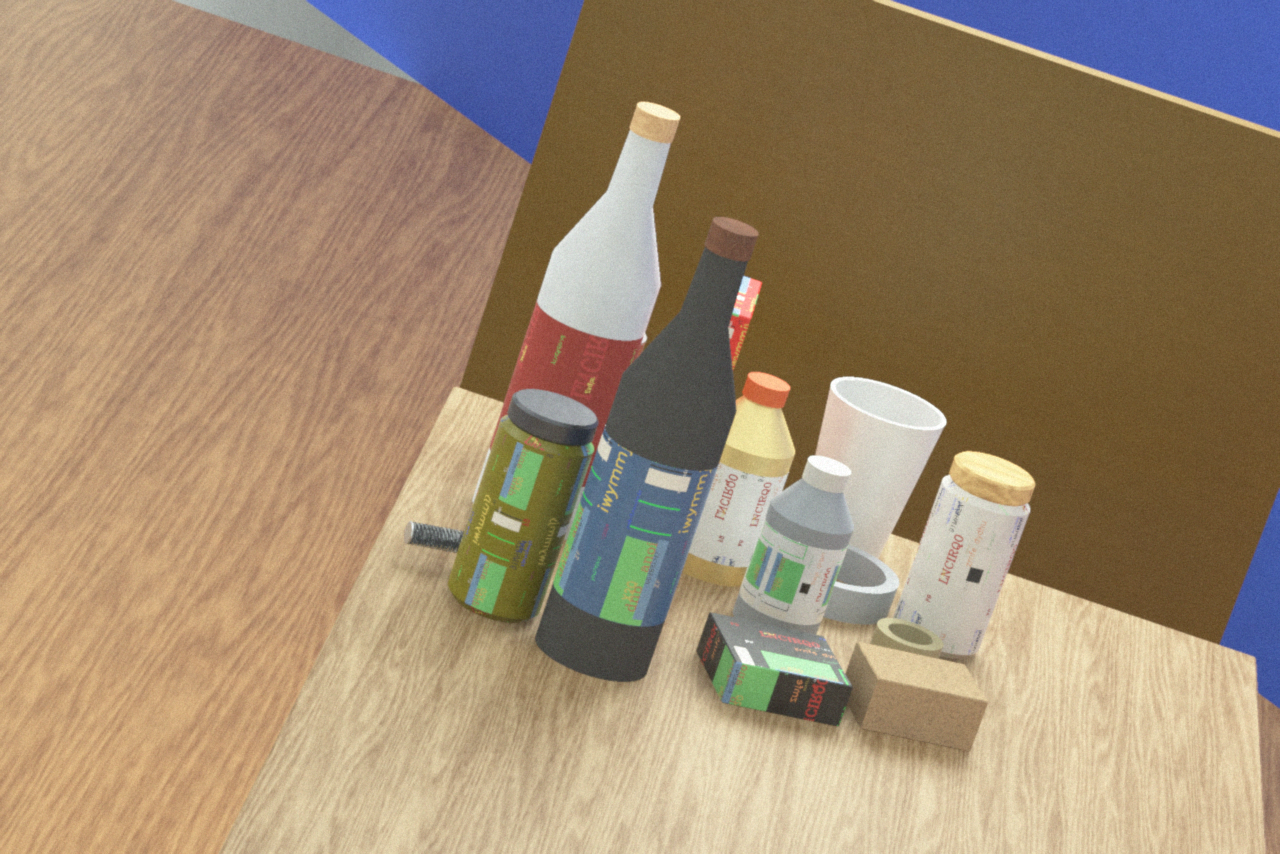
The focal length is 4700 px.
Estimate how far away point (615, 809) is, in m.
2.81
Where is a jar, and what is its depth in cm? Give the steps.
Position in the image: (966, 551)
Edge pixels: (936, 633), (999, 458)
Size in pixels = √((999 - 936)² + (633 - 458)²) = 186 px
Real size ≈ 12.7 cm
Depth = focal length · real size / size in pixels = 4700 · 12.7 / 186 = 320.9 cm
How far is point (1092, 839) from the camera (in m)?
3.00
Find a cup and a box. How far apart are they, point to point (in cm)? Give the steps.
Cup: at (877, 451), depth ≈ 330.5 cm
Box: at (773, 669), depth ≈ 301.7 cm
Difference across the image ≈ 16.0 cm
Depth difference = 330.5 - 301.7 = 28.8 cm
Total distance = √(difference across the image² + depth difference²) = √(16.0² + 28.8²) = 32.9 cm
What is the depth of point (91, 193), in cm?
671.6
